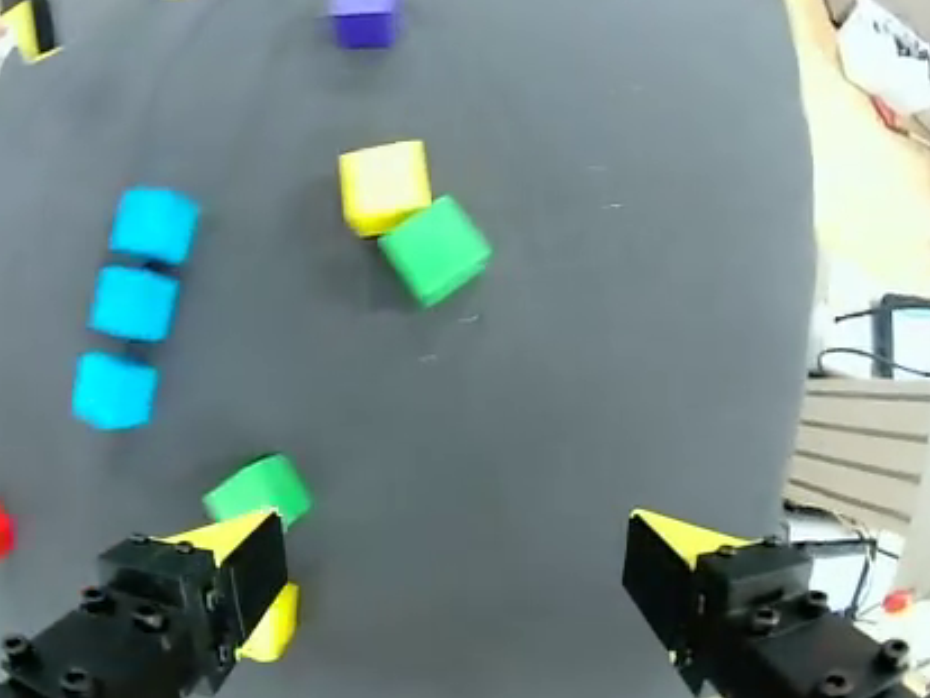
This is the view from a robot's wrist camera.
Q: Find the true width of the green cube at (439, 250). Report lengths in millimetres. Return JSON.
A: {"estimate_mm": 35}
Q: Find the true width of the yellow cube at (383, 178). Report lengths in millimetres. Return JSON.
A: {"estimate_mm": 36}
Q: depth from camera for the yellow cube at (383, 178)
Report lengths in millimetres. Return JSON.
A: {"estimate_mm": 184}
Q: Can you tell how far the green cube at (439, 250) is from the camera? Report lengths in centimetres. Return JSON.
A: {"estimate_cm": 18.1}
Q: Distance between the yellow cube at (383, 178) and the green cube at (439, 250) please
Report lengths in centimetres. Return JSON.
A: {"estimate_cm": 3.9}
